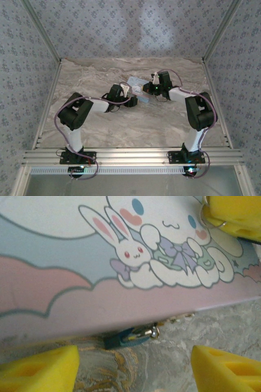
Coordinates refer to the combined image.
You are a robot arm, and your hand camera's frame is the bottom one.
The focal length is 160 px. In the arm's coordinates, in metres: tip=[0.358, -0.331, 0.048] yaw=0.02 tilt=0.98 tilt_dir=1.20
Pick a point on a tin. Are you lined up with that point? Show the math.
Tin: at (61, 277)
Spot straight below the gripper: (115, 356)
Gap right in the picture ≈ -0.048 m
Gap up in the picture ≈ 0.014 m
Picture right, in the arm's axes = (cos(yaw), sin(yaw)) = (cos(0.02), sin(0.02)) = (1.000, 0.020)
Picture up, in the arm's axes = (-sin(yaw), cos(yaw)) = (-0.020, 1.000)
Move = gap right × picture right + gap up × picture up = -0.048 × (1.000, 0.020) + 0.014 × (-0.020, 1.000) = (-0.048, 0.013) m
New position = tip + move = (0.358, -0.331) + (-0.048, 0.013) = (0.310, -0.318) m
Length of the move = √((-0.048)² + 0.013²) = 0.050 m
Lined up (within 0.02 m)? 0.050 ≥ 0.02, so no
